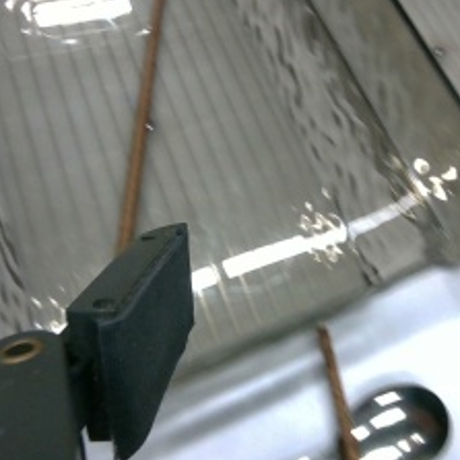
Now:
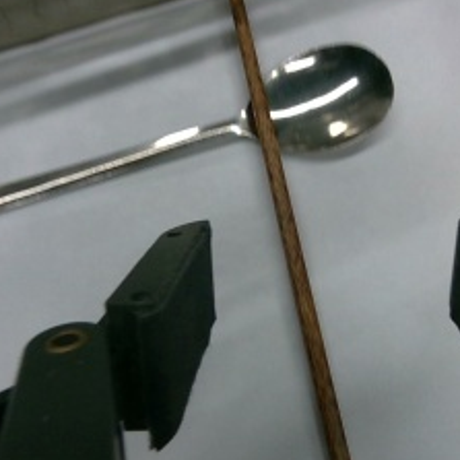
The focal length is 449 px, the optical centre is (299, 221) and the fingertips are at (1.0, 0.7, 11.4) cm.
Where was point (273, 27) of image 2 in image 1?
[353, 356]
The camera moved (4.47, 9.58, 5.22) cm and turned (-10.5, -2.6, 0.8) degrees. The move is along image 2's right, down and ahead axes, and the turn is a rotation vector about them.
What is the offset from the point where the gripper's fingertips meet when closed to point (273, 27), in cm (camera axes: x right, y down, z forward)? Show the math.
In image 1: (353, 356)
Lens distortion: small
With the camera's turn undone = (353, 356) rotated by (10.5, 2.6, -0.8) degrees = (373, 270)
Disparity in y = 270 - 27 = 243 px
Pixels from centre = 270 - 221 = 49 px
Depth = (focal length × move down - pixels from centre × move ahead) / disparity = (449 × 9.58 - 49 × 5.22) / 243 = (4301.42 - 255.78) / 243 = 4045.64 / 243 = 16.6 cm
Right of the camera = (x - centre x) × depth / focal length = (273 - 299) × 16.6 / 449 = -1.0 cm
Down from the camera = (y - centre y) × depth / focal length = (27 - 221) × 16.6 / 449 = -7.2 cm
From the fingertips = (right, down, depth) - fingertips = (-1.0, -7.2, 16.6) - (1.0, 0.7, 11.4) = (-2.0, -7.9, 5.2) cm
Between the fingers? no
